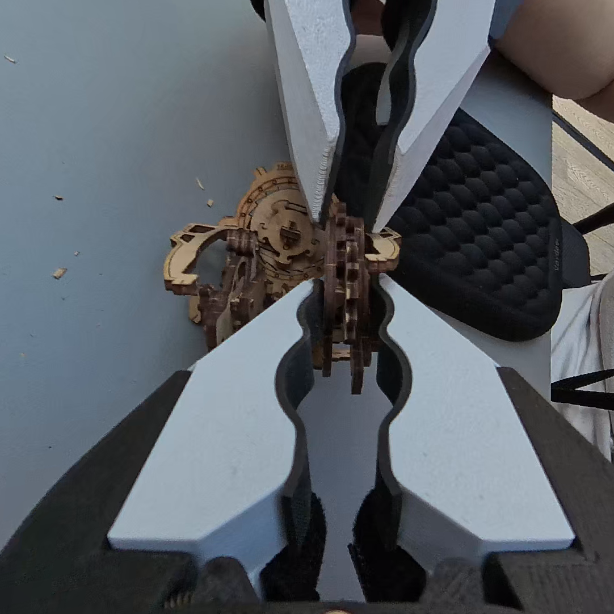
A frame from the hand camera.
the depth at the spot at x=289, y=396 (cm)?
~9.9 cm

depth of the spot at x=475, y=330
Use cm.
~25.7 cm

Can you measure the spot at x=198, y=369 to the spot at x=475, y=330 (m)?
~0.200 m

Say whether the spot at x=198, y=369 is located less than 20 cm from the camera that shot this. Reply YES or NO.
YES

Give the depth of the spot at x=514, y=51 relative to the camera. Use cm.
~33.4 cm

